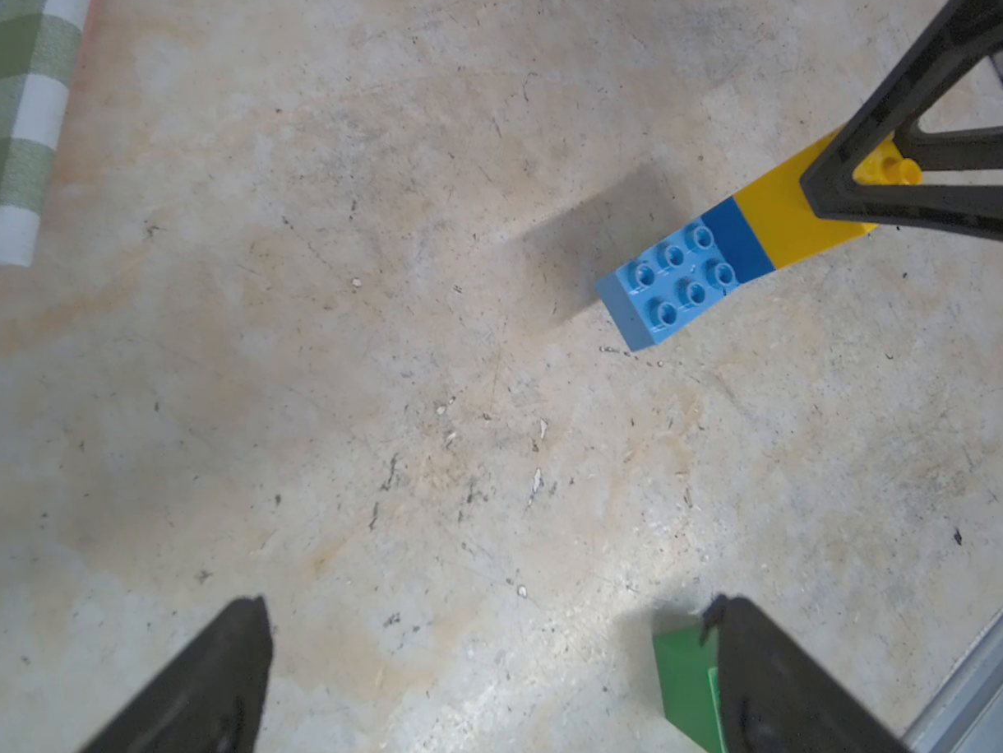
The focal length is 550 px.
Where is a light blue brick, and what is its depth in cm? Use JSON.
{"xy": [655, 295], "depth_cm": 21.2}
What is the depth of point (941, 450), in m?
0.305
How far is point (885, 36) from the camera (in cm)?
36.9
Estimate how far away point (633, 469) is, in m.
0.254
